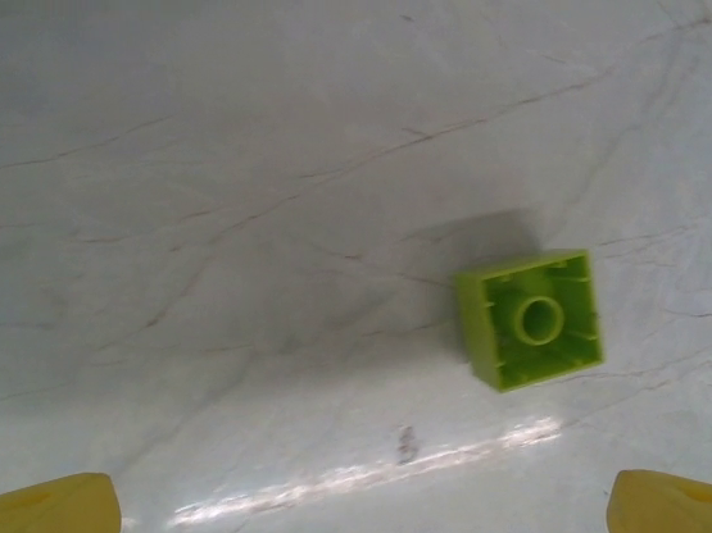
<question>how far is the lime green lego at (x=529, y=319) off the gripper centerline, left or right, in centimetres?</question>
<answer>4.6 cm to the right or so.</answer>
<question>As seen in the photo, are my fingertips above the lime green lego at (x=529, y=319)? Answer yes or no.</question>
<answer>No.</answer>
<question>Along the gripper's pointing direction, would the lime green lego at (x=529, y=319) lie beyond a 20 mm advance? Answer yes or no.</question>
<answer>Yes</answer>
